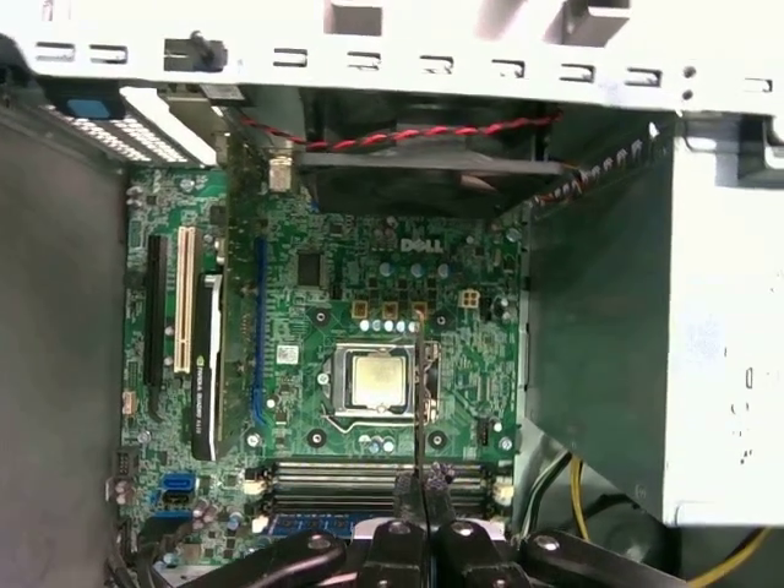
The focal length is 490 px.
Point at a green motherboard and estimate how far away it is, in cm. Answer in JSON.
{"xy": [278, 312], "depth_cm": 30.0}
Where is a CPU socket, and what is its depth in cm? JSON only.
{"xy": [371, 373], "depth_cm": 29.7}
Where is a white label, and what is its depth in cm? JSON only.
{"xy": [287, 355], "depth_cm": 30.0}
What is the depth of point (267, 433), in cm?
29.9
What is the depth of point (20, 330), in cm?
21.1
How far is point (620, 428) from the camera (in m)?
0.196
